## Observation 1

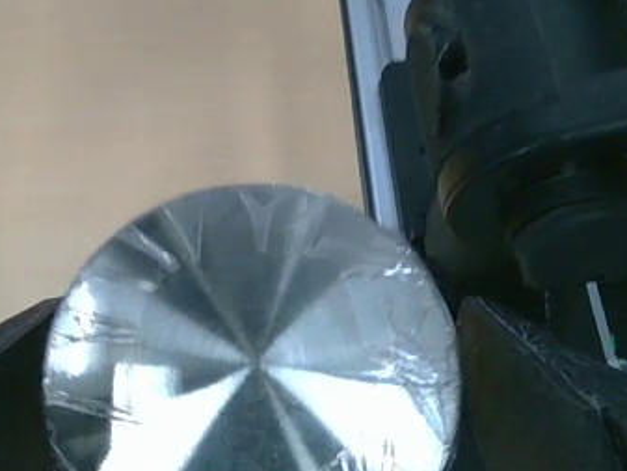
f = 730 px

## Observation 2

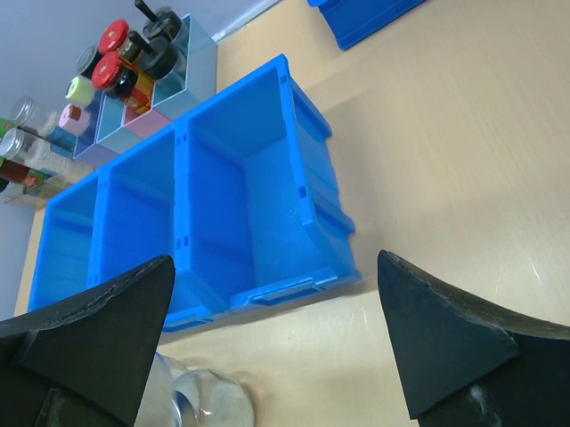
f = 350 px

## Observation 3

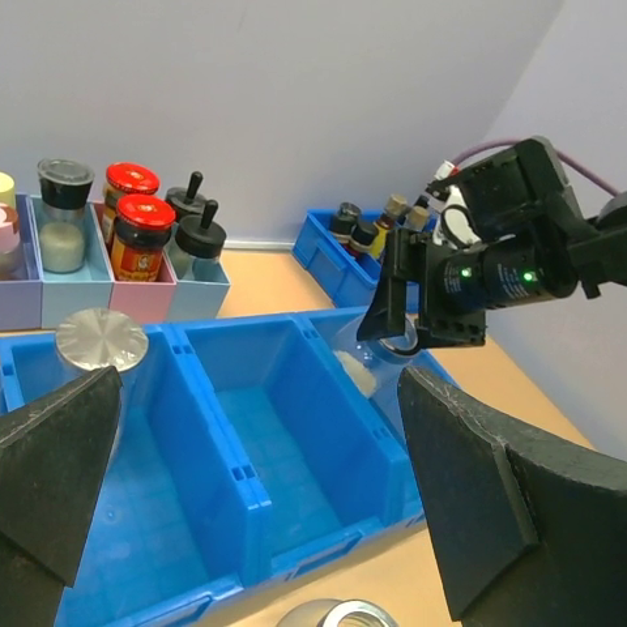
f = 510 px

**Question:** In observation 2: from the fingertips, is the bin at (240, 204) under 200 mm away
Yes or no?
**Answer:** No.

